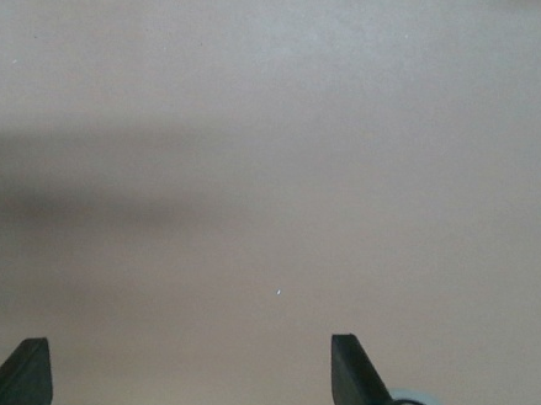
Please report the distance between the lens and the spot at pixel (26,197).
a. 47.4 inches
b. 11.6 inches
c. 23.4 inches
Answer: c
Estimate depth: the spot at pixel (178,131).
a. 23.0 inches
b. 13.9 inches
Answer: a
Is the spot at pixel (472,177) nearer the camera than the spot at pixel (44,27), or is it the reverse?
a. the spot at pixel (472,177)
b. the spot at pixel (44,27)
Answer: b
dist the spot at pixel (232,270) to the spot at pixel (472,177)?
a. 7.1 inches
b. 13.0 inches
Answer: b
How far is the spot at pixel (369,62) from the spot at pixel (178,131)?
a. 16.5 inches
b. 5.8 inches
c. 9.7 inches
Answer: c
Find the real distance, not the image one, between the spot at pixel (26,197) and the spot at pixel (324,206).
a. 15.3 inches
b. 7.1 inches
c. 10.4 inches
d. 4.9 inches
Answer: a
Depth to the spot at pixel (369,62), please.
a. 22.7 inches
b. 13.6 inches
c. 63.0 inches
d. 37.8 inches
Answer: a
